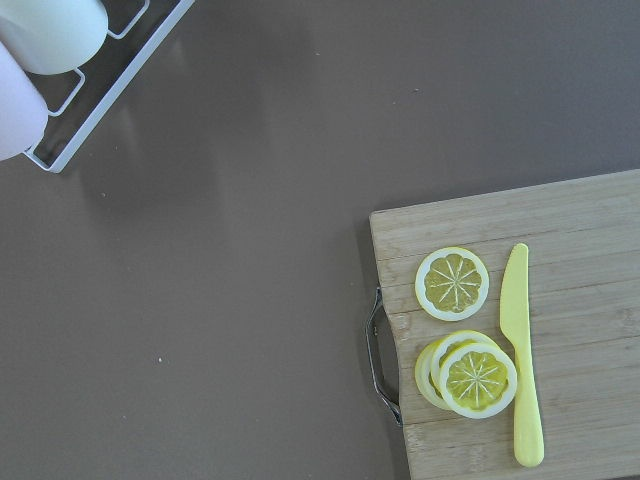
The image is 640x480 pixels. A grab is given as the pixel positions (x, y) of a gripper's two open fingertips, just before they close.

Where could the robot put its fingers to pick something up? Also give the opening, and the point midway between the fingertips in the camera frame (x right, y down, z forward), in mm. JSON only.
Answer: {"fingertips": [[455, 423], [470, 317]], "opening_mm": 84, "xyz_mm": [112, 101, 368]}

